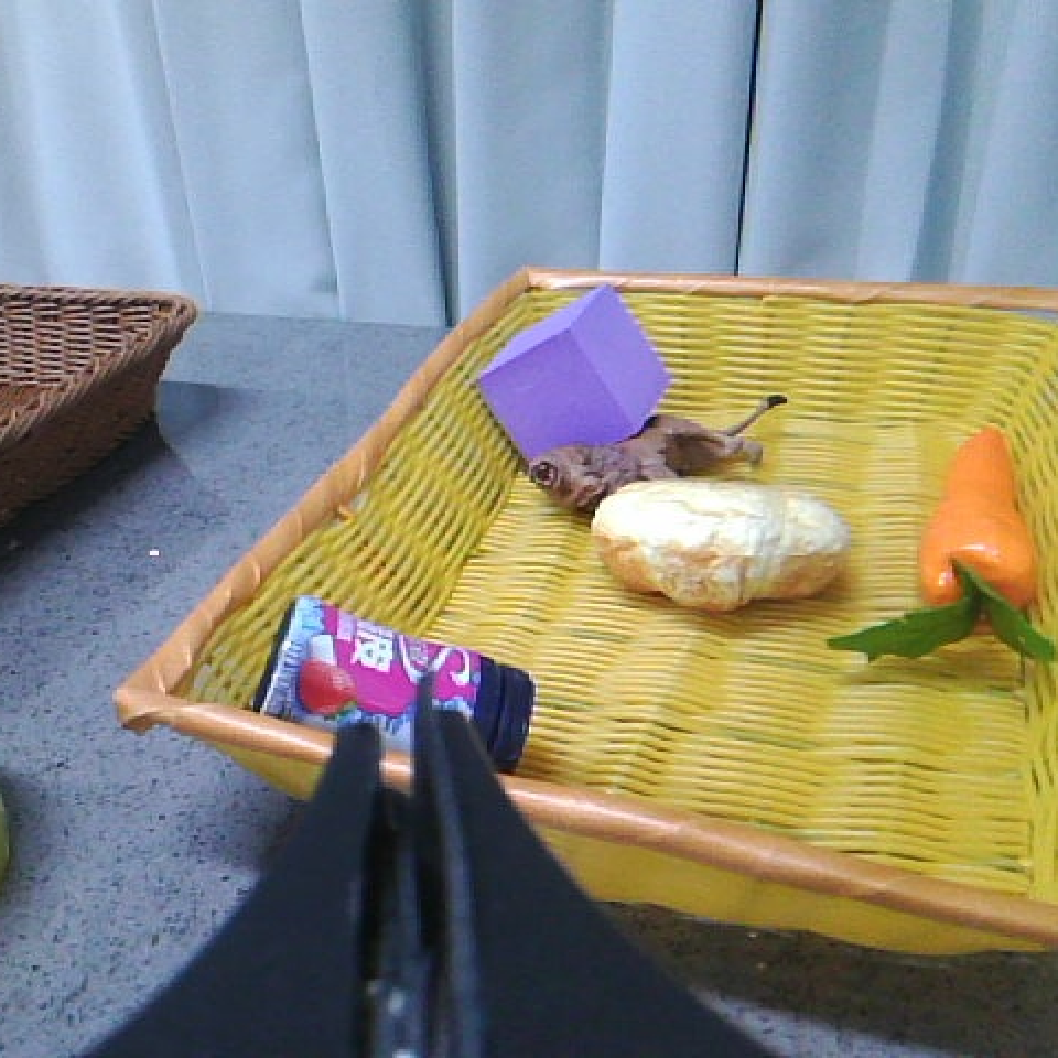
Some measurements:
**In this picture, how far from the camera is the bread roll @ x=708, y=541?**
0.398 metres

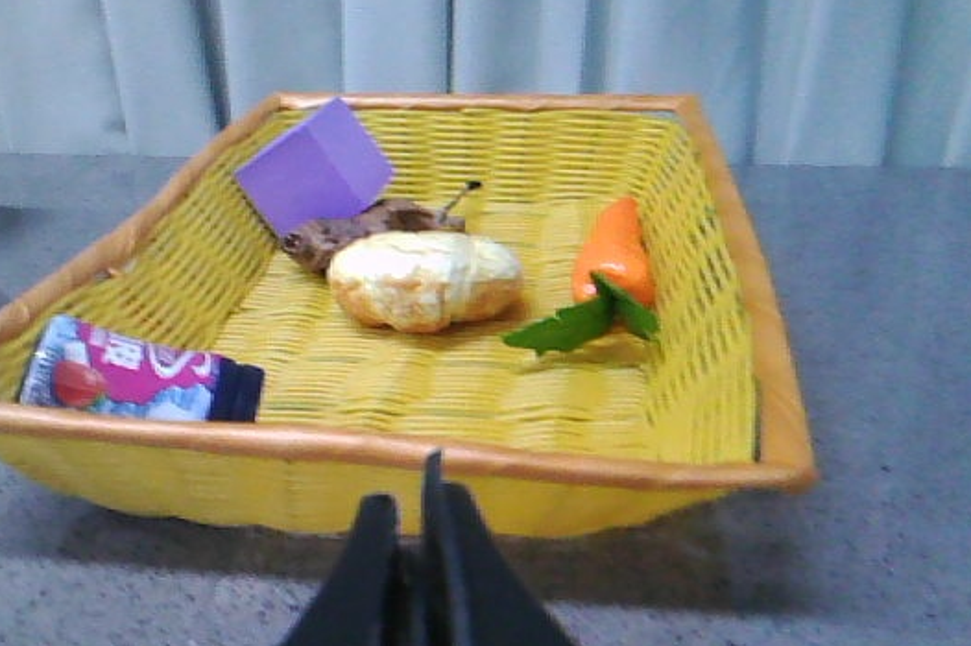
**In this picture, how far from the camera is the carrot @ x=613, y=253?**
0.443 metres

